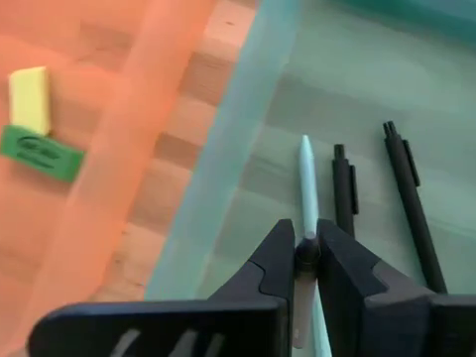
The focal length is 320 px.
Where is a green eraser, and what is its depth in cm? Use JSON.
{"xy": [34, 149], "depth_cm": 19.3}
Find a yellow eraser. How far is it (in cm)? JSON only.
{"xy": [29, 79], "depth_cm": 20.6}
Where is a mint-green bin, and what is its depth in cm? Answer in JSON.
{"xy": [351, 65], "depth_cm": 20.8}
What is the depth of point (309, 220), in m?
0.19
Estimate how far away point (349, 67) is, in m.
0.21
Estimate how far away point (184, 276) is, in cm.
19.7
